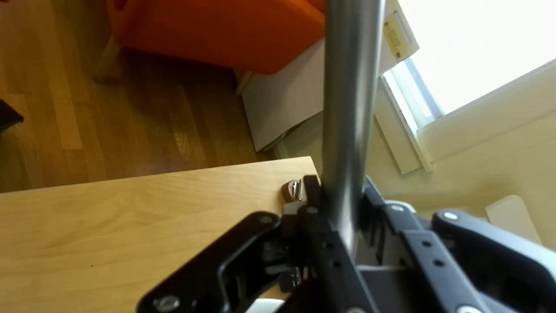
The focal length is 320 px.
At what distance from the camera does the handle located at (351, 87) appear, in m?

0.116 metres

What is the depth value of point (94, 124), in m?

1.132 metres

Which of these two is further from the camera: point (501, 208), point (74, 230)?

point (501, 208)

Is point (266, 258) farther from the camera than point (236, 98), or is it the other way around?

point (236, 98)

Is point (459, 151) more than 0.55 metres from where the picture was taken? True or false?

true

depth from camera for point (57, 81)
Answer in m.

1.107 metres

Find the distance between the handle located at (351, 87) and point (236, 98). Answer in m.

1.550 metres

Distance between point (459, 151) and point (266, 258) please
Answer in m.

1.082 metres

